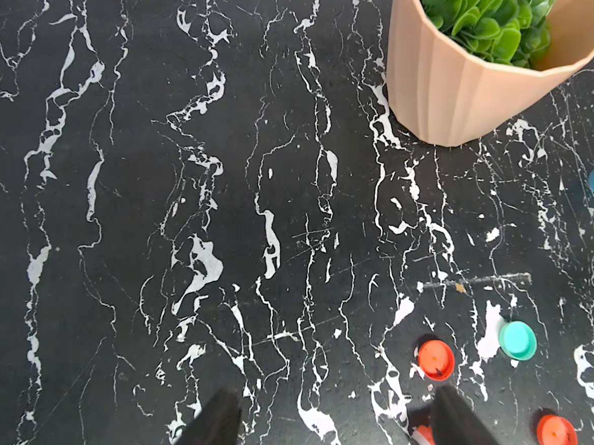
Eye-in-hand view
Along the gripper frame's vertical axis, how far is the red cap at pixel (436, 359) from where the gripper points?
Down by 12.0 centimetres
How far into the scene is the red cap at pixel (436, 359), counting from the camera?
25.7 centimetres
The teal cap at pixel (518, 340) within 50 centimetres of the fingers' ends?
Yep
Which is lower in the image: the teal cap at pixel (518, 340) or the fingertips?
The fingertips
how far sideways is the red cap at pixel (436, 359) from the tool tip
Right by 7.3 centimetres
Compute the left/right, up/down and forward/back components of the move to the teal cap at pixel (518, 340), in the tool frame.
Right by 13.8 centimetres, down by 11.3 centimetres and forward by 13.1 centimetres
